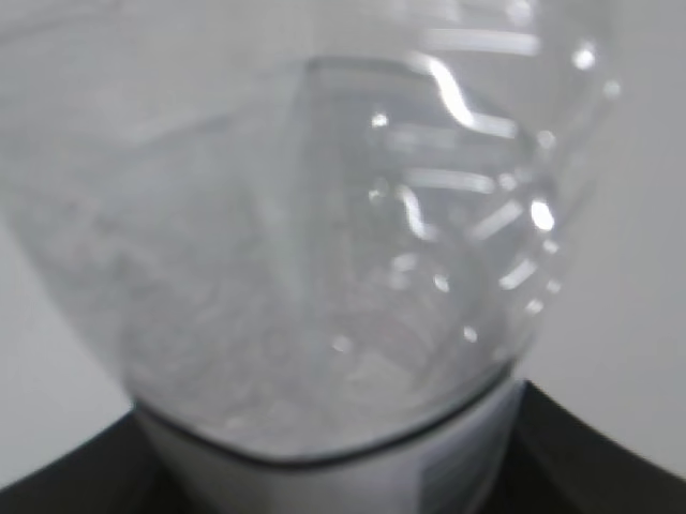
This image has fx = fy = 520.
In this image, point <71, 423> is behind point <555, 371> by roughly 6.3cm.
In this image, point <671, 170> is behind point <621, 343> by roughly 4.8cm.
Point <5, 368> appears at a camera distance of 26.4cm.
